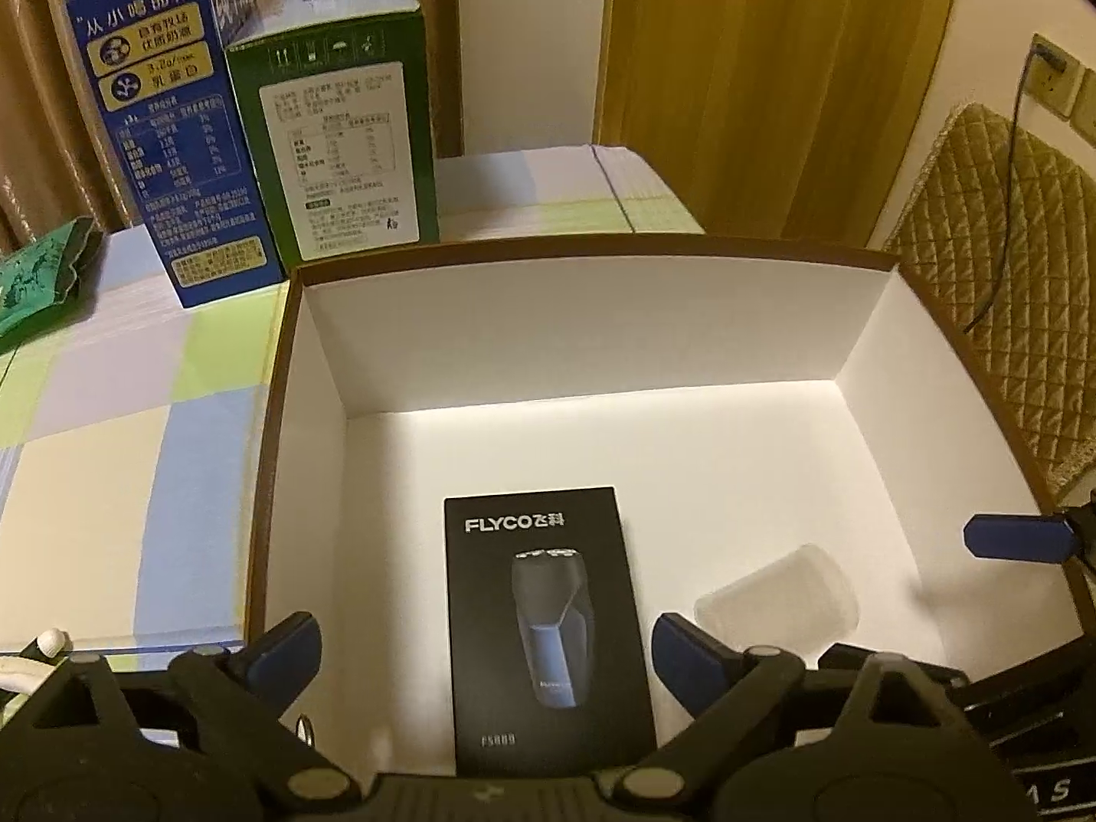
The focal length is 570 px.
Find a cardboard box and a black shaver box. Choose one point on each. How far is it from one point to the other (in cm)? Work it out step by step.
Cardboard box: pixel (328, 76), depth ≈ 28.0 cm
Black shaver box: pixel (544, 630), depth ≈ 22.4 cm
Difference across the image ≈ 33.4 cm
Depth difference = 28.0 - 22.4 = 5.6 cm
Total distance = sqrt(difference across the image^2 + depth difference^2) = sqrt(33.4^2 + 5.6^2) = 33.9 cm
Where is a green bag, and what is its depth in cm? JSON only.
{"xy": [13, 301], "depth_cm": 36.4}
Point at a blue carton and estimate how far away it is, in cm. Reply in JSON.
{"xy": [153, 49], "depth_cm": 22.5}
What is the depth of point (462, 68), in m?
1.028
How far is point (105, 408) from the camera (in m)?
0.351
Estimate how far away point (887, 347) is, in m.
0.285
